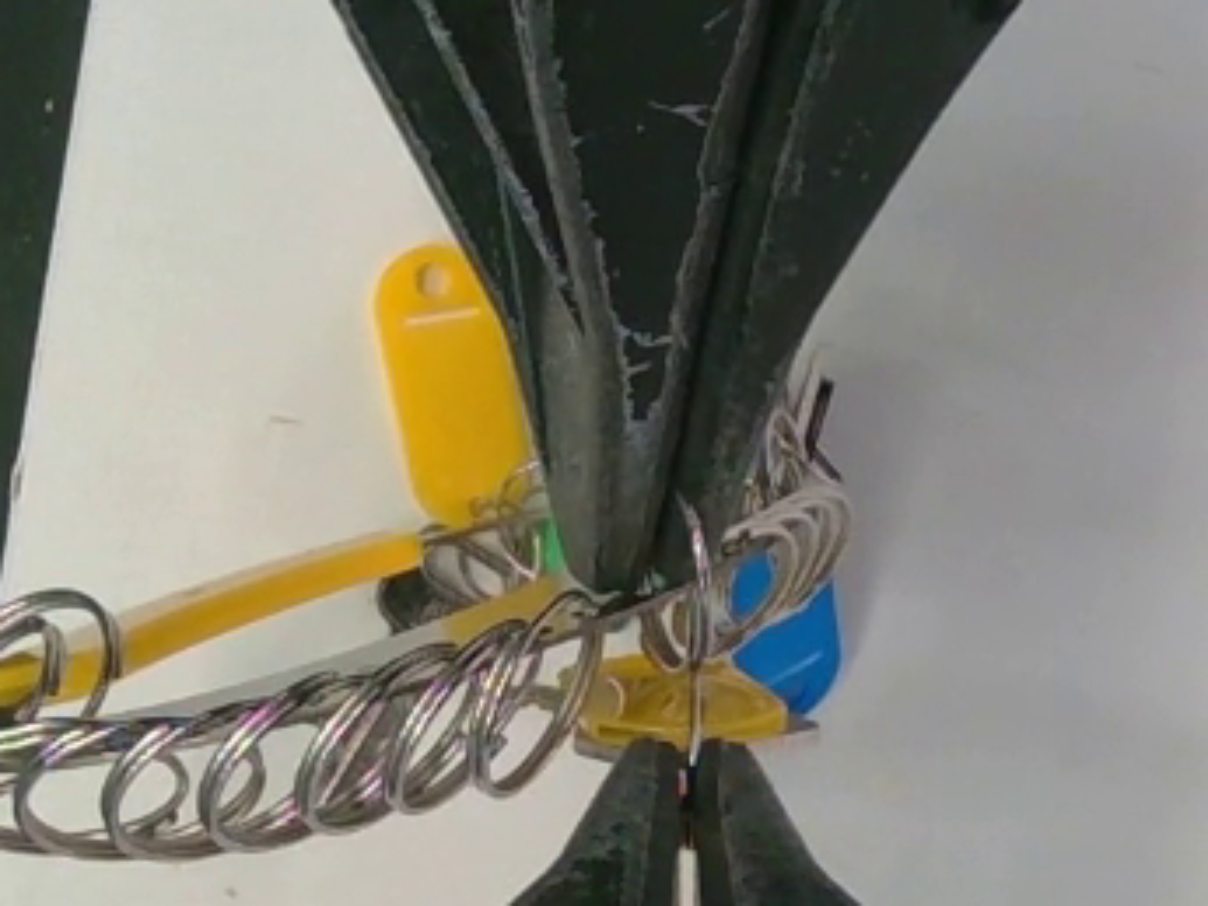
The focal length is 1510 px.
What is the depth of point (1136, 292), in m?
0.301
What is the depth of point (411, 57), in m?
0.143
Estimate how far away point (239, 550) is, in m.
0.253
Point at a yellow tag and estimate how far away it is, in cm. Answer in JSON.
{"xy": [456, 407], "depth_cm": 24.9}
